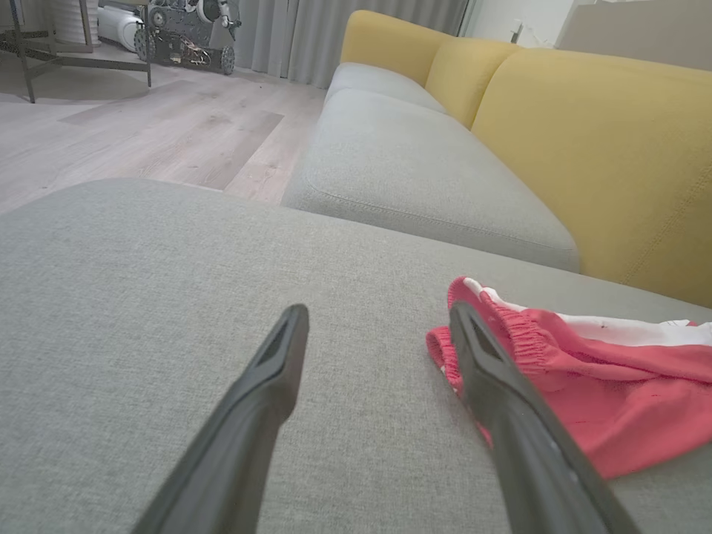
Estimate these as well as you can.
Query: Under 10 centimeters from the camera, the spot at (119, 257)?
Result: no
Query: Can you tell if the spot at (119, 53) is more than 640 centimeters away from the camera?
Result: no
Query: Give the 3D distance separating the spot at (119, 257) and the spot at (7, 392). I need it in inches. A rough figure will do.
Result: roughly 5 inches
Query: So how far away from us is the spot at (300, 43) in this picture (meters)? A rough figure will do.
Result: roughly 3.27 meters
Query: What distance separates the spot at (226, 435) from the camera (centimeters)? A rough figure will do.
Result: roughly 7 centimeters
